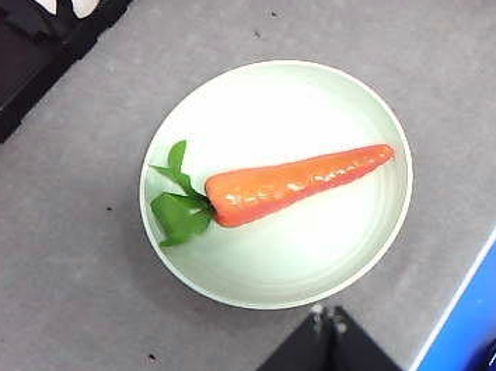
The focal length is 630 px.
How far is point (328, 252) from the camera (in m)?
0.453
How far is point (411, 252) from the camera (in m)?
0.456
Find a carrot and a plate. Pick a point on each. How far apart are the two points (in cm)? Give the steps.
Carrot: at (244, 195), depth ≈ 45.1 cm
Plate: at (272, 111), depth ≈ 50.3 cm
Offset across the image ≈ 6.9 cm
Depth offset = 50.3 - 45.1 = 5.2 cm
Straight-line distance = √(offset across the image² + depth offset²) = √(6.9² + 5.2²) = 8.6 cm
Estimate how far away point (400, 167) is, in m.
0.463
